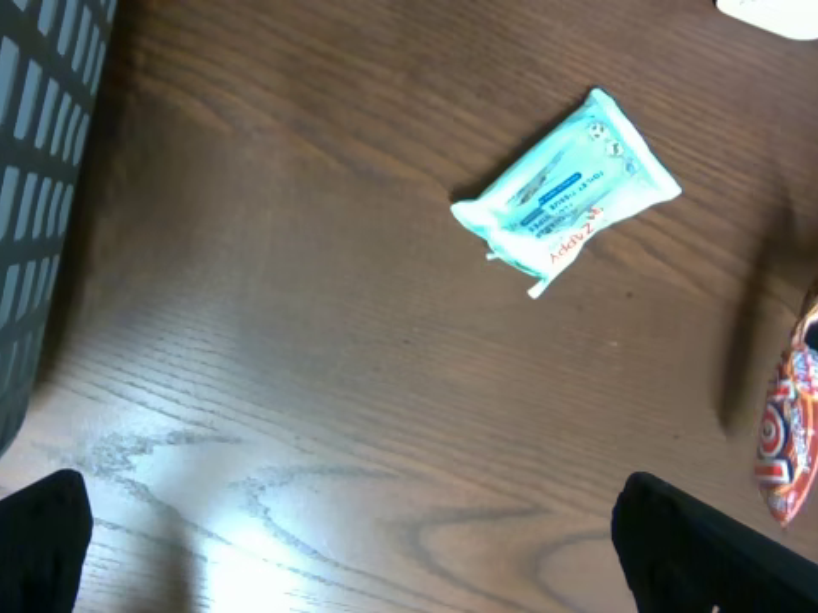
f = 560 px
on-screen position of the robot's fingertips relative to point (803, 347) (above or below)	below
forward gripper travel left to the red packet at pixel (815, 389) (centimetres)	22
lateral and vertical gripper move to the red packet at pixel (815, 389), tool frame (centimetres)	30 right, then 13 down
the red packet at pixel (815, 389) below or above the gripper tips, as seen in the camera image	above
